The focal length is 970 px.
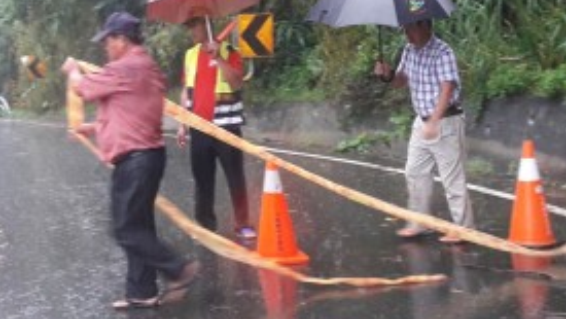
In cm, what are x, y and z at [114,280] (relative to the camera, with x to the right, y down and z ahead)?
(-123, 88, 707)

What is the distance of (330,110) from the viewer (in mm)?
15895

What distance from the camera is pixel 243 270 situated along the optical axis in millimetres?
7063

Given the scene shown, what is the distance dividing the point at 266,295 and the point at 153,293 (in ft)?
2.42

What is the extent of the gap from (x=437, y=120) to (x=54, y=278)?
10.2 feet

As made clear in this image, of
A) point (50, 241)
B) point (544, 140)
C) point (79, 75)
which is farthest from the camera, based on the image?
point (544, 140)

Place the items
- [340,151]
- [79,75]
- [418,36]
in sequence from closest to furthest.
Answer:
[79,75] → [418,36] → [340,151]

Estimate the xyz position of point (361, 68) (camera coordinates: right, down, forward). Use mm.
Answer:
(1173, -1368, 14707)

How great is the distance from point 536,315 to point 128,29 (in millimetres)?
2957

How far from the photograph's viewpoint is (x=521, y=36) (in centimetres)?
1190

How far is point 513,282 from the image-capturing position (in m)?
6.45

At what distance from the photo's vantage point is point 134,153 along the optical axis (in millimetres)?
5979

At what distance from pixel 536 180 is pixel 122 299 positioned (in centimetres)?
315

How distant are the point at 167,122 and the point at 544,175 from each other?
1214 centimetres

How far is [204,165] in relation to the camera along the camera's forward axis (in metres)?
7.74

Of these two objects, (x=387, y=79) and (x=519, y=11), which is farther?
(x=519, y=11)

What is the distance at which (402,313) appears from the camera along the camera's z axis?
19.4ft

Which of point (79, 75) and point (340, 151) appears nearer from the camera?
point (79, 75)

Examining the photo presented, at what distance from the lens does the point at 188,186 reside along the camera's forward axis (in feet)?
37.8

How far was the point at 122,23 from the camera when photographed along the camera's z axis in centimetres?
598

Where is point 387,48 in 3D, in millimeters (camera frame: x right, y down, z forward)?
(1557, -1659, 14544)

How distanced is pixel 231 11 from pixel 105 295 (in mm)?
2508

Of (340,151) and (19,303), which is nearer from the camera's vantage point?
(19,303)
